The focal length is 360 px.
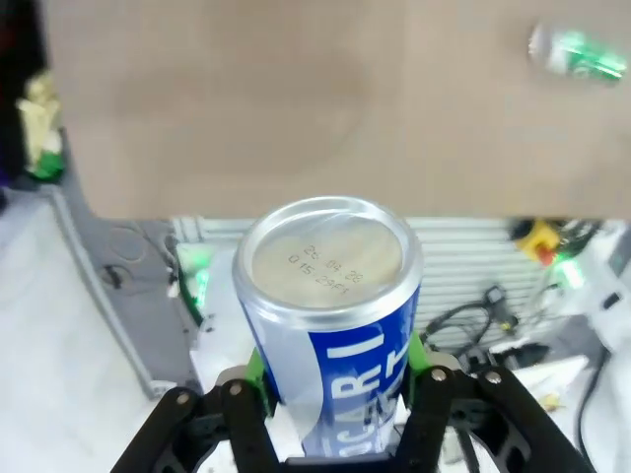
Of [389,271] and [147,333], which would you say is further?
[147,333]

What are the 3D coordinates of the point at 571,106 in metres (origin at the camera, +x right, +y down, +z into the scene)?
(0.346, -0.185, 0.374)

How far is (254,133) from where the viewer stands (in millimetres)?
389

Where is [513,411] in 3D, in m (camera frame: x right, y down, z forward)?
(0.056, 0.048, 0.083)

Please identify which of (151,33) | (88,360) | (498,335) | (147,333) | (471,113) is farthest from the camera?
(147,333)

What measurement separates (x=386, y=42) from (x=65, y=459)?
1.670 meters

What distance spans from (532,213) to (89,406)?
175.1 centimetres

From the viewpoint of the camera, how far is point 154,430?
83 mm

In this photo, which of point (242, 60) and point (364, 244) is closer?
point (364, 244)

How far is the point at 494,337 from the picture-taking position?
90.8 centimetres

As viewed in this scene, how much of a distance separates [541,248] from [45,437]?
5.518 ft

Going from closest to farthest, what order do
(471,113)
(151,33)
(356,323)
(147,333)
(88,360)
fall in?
(356,323) → (151,33) → (471,113) → (88,360) → (147,333)

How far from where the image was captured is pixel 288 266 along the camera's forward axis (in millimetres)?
90

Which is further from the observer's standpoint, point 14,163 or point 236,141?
point 14,163

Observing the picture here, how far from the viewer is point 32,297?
107.4 cm

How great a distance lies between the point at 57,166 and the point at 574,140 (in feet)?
5.329

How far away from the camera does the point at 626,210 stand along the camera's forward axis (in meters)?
0.493

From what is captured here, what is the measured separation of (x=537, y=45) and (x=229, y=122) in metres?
0.382

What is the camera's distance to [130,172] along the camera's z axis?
1.324 ft

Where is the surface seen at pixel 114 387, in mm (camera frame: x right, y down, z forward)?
(-1023, 734, 1495)

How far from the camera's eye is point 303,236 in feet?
0.321

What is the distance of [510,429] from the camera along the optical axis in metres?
0.080

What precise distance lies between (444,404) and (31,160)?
1.508 metres
